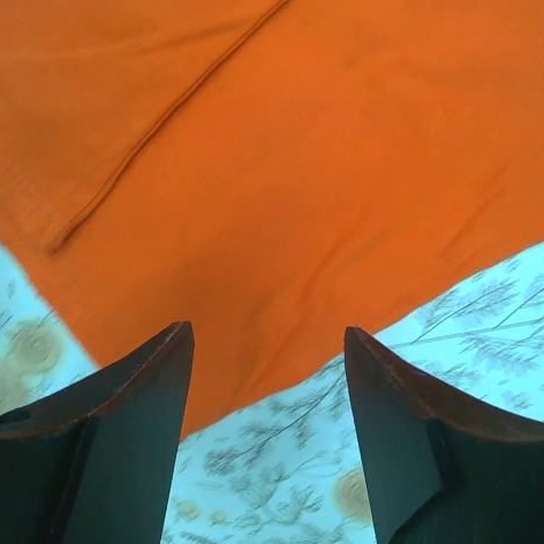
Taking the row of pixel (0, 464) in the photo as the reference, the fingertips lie above it.
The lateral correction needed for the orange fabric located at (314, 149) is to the right.
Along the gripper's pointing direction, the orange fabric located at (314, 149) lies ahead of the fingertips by 94 millimeters.
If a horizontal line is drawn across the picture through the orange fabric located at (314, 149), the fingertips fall below it.
